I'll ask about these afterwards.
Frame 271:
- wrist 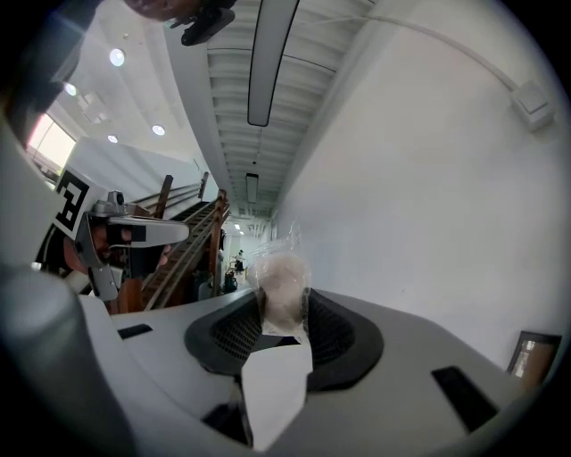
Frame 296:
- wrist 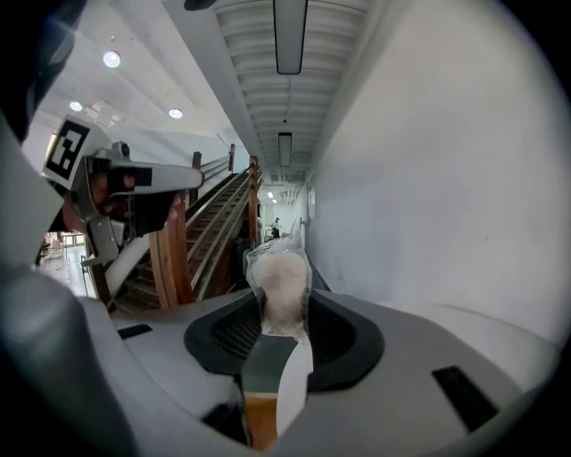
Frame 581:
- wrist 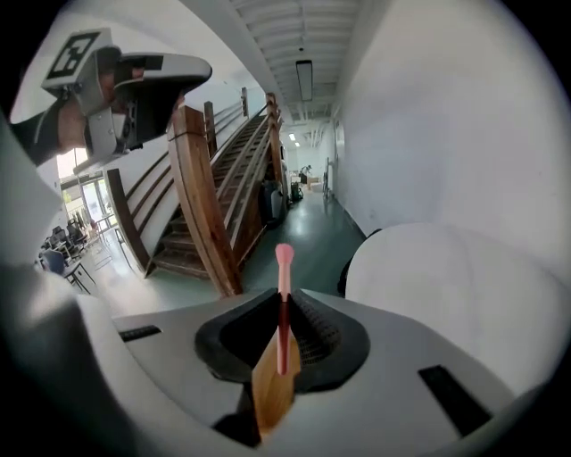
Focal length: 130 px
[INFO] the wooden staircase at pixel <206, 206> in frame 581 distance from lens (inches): 27.7
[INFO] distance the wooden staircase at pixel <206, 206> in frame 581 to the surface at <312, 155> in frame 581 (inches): 177.8
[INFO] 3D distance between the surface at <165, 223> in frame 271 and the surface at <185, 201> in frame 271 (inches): 196.3
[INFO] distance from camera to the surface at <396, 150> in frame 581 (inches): 29.4
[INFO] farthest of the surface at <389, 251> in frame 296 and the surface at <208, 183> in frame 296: surface at <208, 183> in frame 296
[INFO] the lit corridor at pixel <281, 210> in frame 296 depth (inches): 175.4
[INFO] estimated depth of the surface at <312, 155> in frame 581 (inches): 170.2
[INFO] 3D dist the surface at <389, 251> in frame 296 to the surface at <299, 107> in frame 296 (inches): 81.1
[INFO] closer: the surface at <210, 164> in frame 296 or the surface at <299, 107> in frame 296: surface at <299, 107> in frame 296
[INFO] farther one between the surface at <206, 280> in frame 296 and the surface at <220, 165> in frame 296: surface at <220, 165> in frame 296
